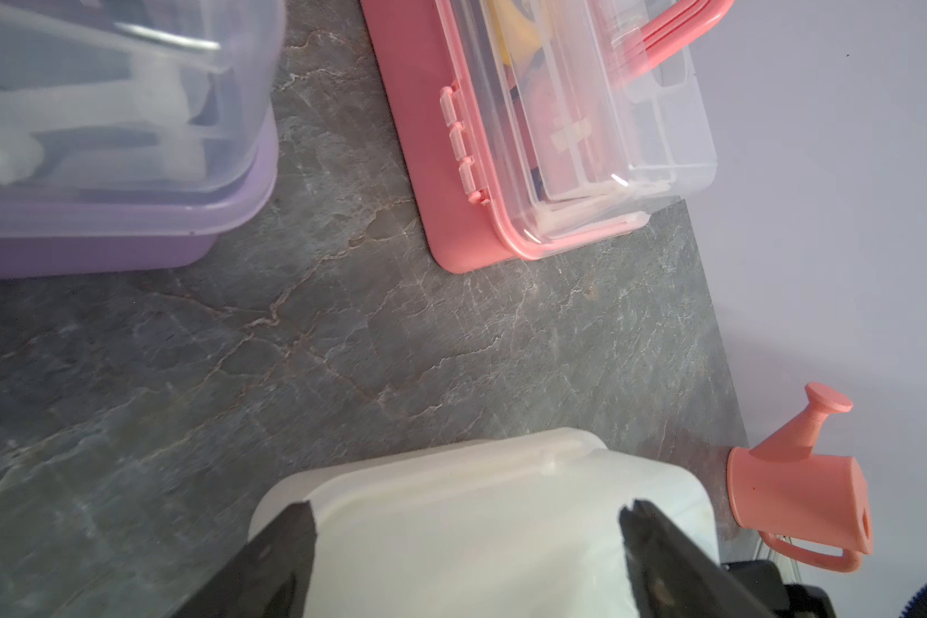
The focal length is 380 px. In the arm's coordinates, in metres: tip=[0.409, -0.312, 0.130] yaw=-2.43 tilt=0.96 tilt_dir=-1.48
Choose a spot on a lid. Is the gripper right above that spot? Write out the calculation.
Lid: pixel (576, 112)
Where the gripper would land: (313, 478)
Offset right in the picture: about 0.062 m
Offset up in the picture: about 0.147 m
Picture right, in the arm's axes = (cos(yaw), sin(yaw)) = (cos(-2.43), sin(-2.43)) = (-0.757, -0.653)
Picture up, in the arm's axes = (-sin(yaw), cos(yaw)) = (0.653, -0.757)
Move = offset right * picture right + offset up * picture up = 0.062 * (-0.757, -0.653) + 0.147 * (0.653, -0.757) = (0.049, -0.152) m
Goal = tip + move = (0.409, -0.312) + (0.049, -0.152) = (0.458, -0.464) m
Distance to move = sqrt(0.049^2 + (-0.152)^2) = 0.160 m
Lined up (within 0.02 m)? 0.160 >= 0.02, so no
